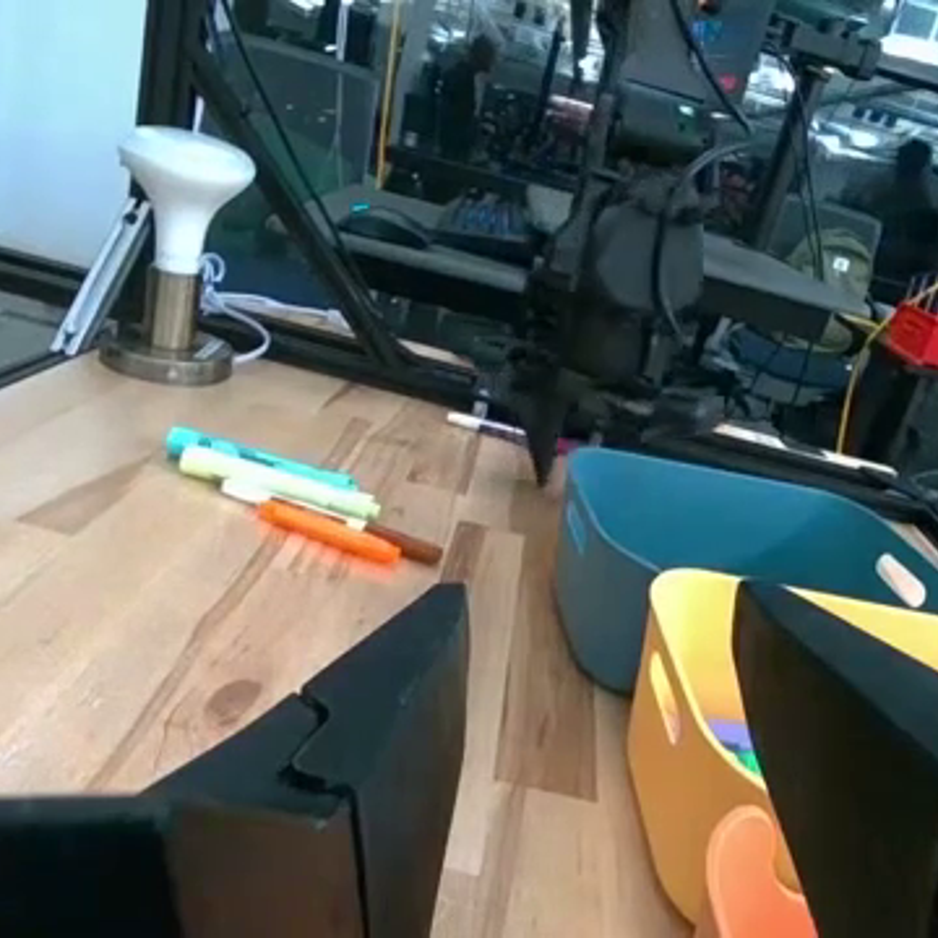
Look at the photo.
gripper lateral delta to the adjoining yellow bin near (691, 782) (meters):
right by 0.047
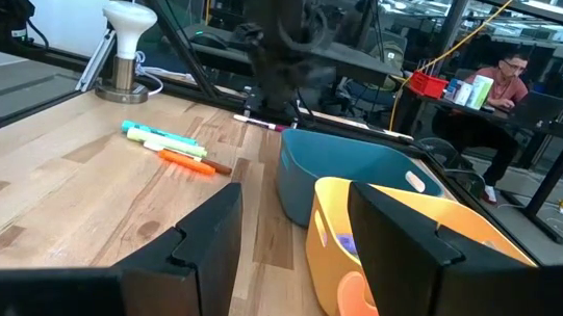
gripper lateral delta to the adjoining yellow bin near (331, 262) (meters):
right by 0.047
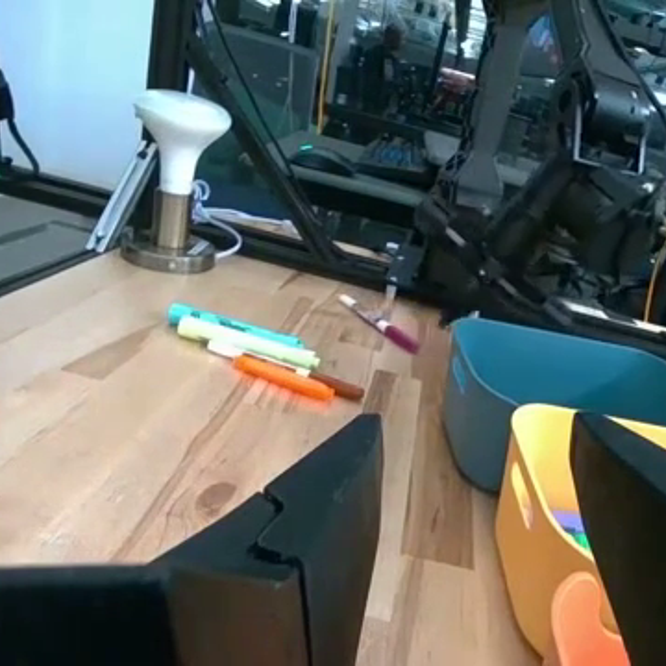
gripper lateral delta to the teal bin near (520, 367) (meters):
right by 0.074
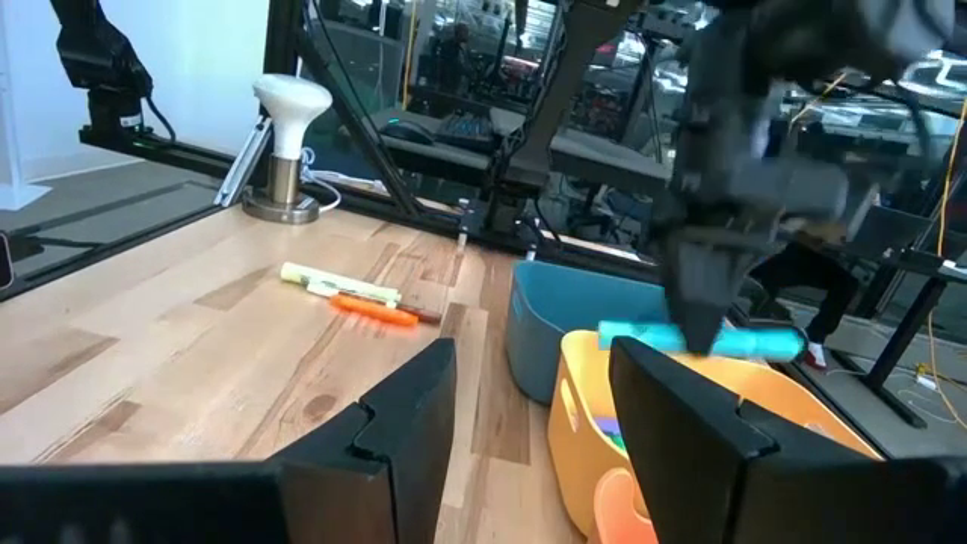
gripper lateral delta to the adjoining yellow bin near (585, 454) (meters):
right by 0.047
